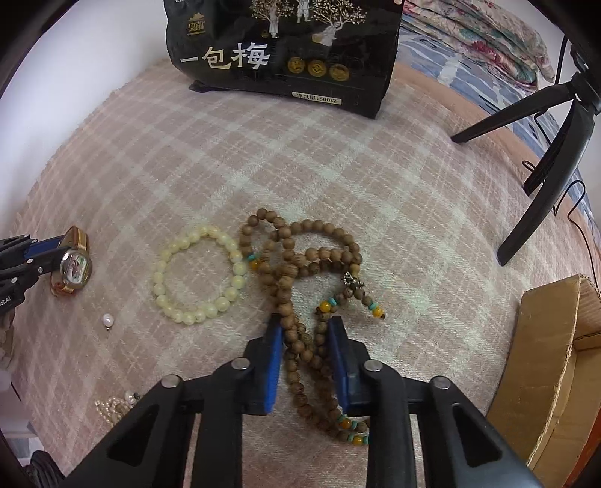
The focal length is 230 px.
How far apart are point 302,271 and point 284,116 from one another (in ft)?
0.460

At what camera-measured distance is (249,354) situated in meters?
0.084

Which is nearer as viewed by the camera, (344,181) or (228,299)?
(228,299)

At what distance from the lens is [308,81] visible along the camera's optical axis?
0.159m

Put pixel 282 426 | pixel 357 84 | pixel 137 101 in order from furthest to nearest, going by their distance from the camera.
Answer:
pixel 137 101
pixel 357 84
pixel 282 426

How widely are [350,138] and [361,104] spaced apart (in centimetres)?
4.1

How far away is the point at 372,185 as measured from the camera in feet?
0.492

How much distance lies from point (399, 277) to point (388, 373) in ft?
0.234

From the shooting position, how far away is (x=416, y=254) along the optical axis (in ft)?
0.438

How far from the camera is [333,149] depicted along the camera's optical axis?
0.528ft

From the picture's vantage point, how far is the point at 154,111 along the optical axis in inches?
7.36

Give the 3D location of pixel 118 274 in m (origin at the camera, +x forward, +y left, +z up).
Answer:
(0.127, 0.131, -0.010)

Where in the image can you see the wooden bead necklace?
(301,262)

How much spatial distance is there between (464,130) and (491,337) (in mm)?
201

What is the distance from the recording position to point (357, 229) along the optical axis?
5.44 inches

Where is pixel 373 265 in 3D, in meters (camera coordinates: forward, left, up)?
(0.131, -0.042, -0.003)

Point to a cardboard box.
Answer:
[544,357]

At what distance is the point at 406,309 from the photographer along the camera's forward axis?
12.3 cm

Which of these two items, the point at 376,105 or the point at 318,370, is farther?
the point at 376,105
